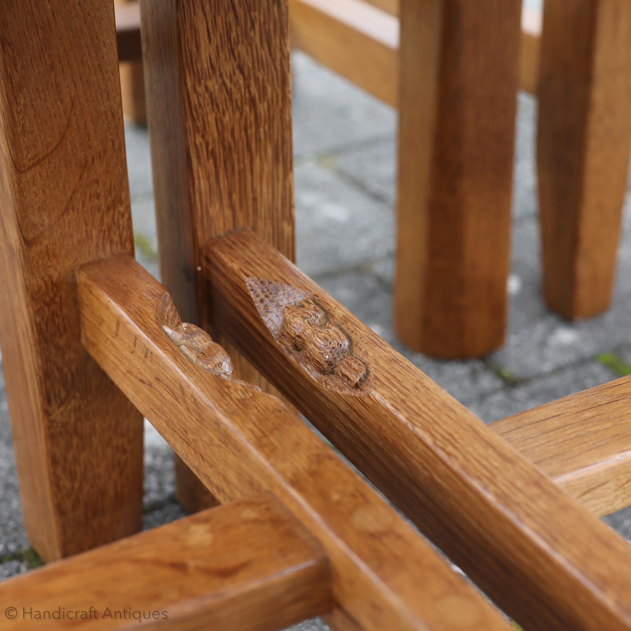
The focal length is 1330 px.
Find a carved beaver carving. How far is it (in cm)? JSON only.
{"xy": [321, 343], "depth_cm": 50.6}
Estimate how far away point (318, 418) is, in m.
0.52
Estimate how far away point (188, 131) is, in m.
0.55
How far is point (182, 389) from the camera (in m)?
0.48
